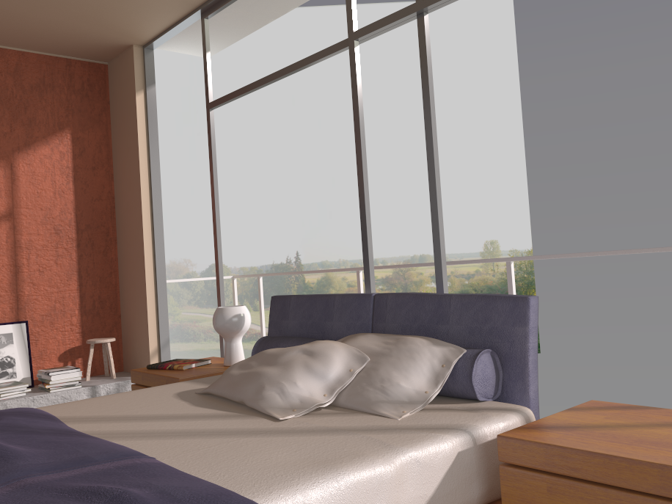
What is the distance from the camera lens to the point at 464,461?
1.95m

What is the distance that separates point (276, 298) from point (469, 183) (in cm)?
1994

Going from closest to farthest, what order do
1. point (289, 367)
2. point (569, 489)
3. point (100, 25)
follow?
point (569, 489) < point (289, 367) < point (100, 25)

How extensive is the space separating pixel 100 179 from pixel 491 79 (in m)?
19.3

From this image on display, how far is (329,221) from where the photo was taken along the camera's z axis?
22.6 m

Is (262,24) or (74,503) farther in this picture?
(262,24)

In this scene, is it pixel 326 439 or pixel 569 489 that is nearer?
pixel 569 489

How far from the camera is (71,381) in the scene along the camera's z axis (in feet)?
17.2

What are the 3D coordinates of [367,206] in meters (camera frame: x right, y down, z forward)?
(0.18, -0.26, 3.67)

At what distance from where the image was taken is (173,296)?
73.8 feet

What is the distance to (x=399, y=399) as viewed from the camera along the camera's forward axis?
2.30 m

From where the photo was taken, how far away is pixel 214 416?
243 centimetres

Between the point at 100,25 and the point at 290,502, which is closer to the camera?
the point at 290,502

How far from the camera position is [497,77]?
22850 millimetres

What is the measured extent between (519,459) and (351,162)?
21.2 meters

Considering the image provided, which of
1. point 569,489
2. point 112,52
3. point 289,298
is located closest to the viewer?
point 569,489

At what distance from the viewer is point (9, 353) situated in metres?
5.41

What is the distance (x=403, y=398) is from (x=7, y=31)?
15.5 ft

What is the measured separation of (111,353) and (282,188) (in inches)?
680

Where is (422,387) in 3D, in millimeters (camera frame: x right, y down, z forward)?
(313, 488, 2339)

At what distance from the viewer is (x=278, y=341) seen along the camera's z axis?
3.27 metres

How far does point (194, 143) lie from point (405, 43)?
26.9ft

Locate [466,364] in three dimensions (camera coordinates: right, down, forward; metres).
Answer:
(0.48, 0.41, 2.36)
